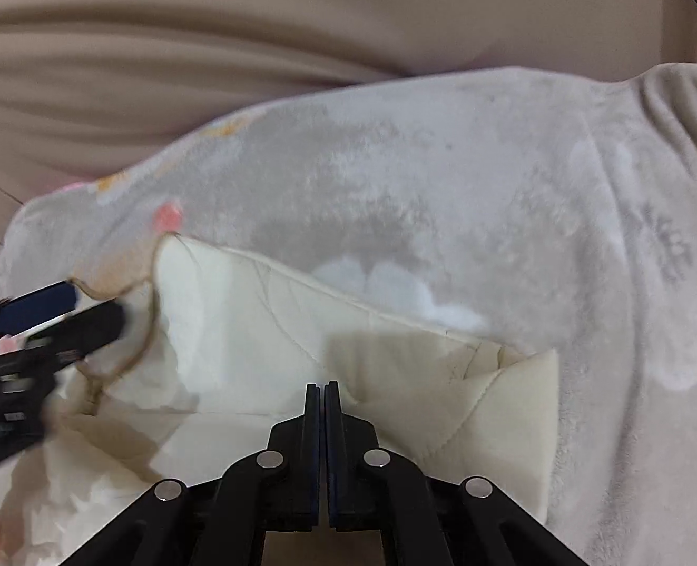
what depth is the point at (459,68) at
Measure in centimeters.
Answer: Close to 26.9 centimeters.
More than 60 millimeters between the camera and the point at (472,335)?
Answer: yep
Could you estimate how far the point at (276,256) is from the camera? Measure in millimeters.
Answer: 191 millimeters from the camera.
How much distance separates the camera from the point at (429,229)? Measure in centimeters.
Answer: About 17.9 centimeters.
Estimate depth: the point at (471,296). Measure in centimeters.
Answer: It's 15.8 centimeters away.
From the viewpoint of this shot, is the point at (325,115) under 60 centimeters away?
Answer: yep
